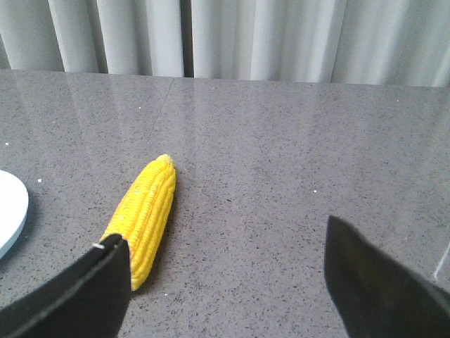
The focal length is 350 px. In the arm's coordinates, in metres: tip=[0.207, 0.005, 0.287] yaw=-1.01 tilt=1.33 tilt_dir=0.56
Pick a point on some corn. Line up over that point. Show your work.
Corn: at (139, 217)
Going straight down, the gripper lands: below the image
Offset right in the image ≈ -0.082 m
Offset up in the image ≈ 0.152 m
Image right, in the arm's axes = (cos(yaw), sin(yaw)) = (cos(-1.01), sin(-1.01)) = (0.532, -0.847)
Image up, in the arm's axes = (-sin(yaw), cos(yaw)) = (0.847, 0.532)
Move = offset right × image right + offset up × image up = -0.082 × (0.532, -0.847) + 0.152 × (0.847, 0.532) = (0.085, 0.150) m
Goal = tip + move = (0.207, 0.005) + (0.085, 0.150) = (0.292, 0.155) m
Distance to move = √(0.085² + 0.150²) = 0.172 m
Lined up already (within 0.02 m)? 0.172 ≥ 0.02, so no
